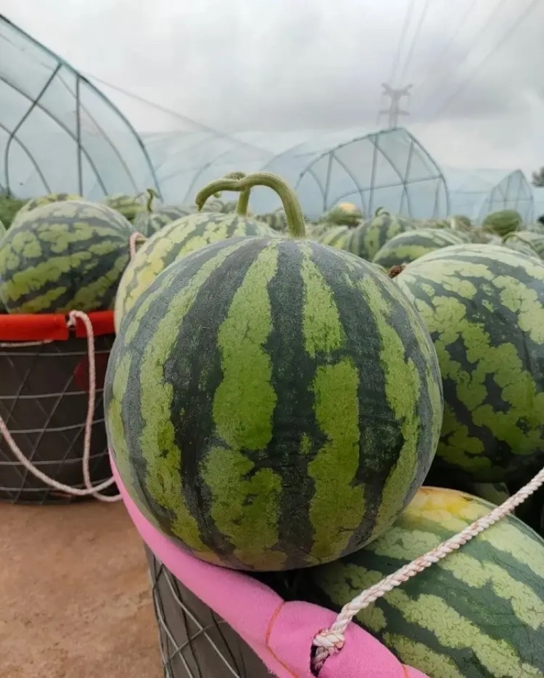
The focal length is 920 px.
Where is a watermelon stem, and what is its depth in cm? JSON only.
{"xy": [265, 181], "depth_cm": 72.7}
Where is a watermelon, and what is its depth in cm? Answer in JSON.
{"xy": [273, 398], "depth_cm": 58.2}
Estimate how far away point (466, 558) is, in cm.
68.0
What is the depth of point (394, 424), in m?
0.601
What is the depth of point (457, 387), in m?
0.801
